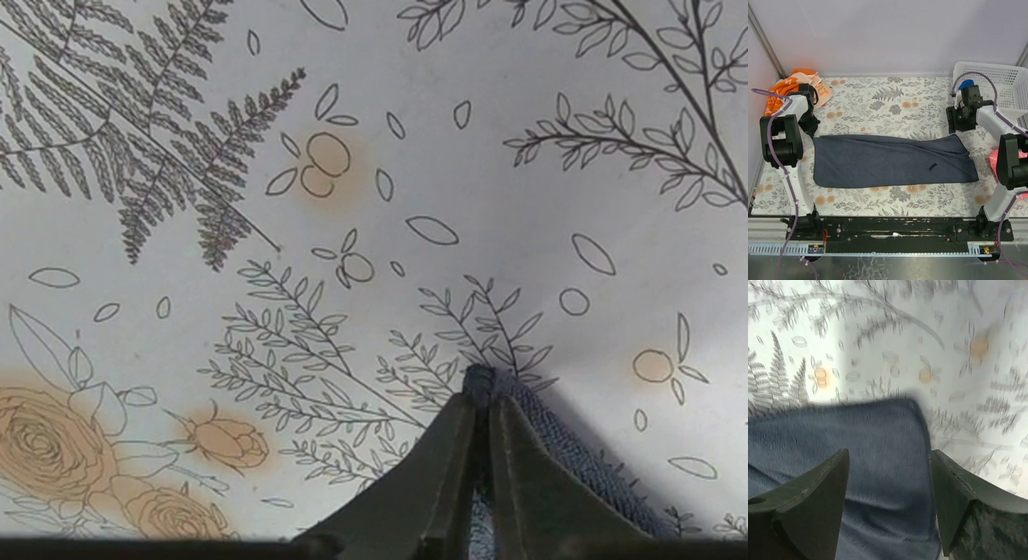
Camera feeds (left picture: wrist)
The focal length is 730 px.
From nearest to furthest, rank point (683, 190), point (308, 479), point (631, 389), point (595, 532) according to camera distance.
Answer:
point (595, 532) → point (683, 190) → point (631, 389) → point (308, 479)

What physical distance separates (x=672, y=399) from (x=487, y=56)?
8.1 centimetres

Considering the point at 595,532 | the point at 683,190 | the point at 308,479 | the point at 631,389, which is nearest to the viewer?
the point at 595,532

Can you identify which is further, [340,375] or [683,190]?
[340,375]

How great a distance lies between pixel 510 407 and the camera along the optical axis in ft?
0.434

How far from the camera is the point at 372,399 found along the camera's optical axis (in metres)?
0.169

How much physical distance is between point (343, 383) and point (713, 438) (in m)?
0.084

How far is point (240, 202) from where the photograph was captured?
15.3 cm

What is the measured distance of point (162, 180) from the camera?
15.6cm

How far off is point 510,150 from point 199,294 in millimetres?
77

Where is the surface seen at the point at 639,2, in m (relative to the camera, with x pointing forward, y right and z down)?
(0.114, 0.043, -0.045)

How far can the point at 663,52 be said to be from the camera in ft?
0.381

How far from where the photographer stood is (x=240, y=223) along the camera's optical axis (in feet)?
0.511

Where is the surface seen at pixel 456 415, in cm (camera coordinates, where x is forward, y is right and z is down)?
(12.8, 1.5, 2.4)

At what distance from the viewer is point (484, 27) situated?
0.123 m

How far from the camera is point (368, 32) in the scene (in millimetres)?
130

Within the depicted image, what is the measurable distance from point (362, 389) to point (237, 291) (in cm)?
3.5

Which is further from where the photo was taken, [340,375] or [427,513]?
[340,375]

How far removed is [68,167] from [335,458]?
88 mm

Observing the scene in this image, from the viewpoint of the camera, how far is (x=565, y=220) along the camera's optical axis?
13.5 centimetres

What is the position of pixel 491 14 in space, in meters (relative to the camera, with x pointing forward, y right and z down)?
(0.122, 0.020, -0.045)

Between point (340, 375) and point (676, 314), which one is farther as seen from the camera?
point (340, 375)
